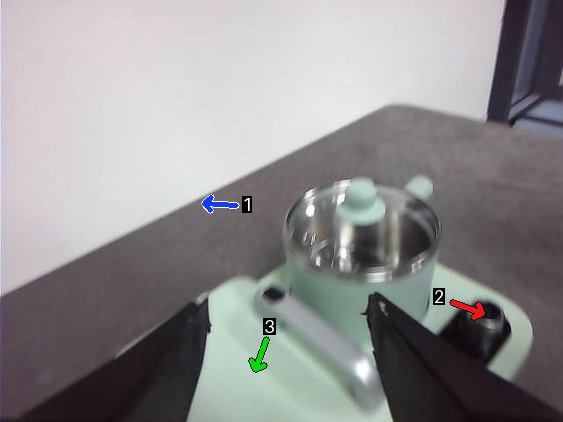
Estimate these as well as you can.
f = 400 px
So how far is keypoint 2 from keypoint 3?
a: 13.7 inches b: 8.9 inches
b
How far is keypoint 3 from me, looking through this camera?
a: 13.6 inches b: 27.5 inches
a
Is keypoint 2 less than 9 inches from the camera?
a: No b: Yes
a
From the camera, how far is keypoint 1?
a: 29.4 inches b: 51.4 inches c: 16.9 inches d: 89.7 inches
a
